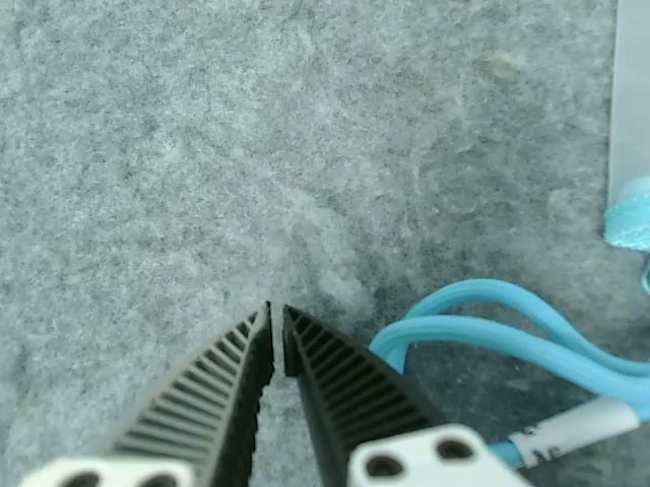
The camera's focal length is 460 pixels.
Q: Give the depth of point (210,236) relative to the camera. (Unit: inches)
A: 6.4 in
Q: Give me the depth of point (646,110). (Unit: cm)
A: 15.8 cm
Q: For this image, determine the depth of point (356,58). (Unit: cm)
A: 17.6 cm
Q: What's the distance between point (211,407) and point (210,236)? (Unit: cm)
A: 8.6 cm
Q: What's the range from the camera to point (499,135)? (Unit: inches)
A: 6.3 in
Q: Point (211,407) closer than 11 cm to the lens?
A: yes
